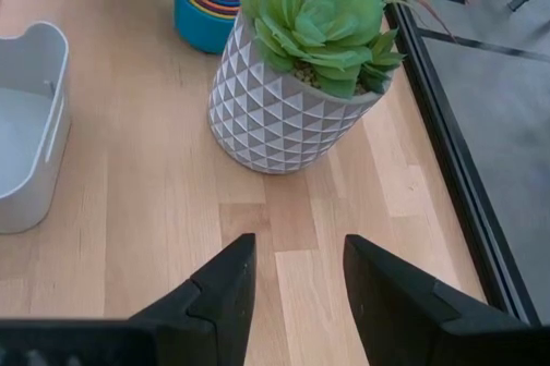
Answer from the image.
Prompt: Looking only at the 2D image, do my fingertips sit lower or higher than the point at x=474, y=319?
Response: higher

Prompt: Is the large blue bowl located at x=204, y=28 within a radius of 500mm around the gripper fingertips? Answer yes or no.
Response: yes

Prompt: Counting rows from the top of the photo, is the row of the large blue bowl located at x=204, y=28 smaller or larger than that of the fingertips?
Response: smaller

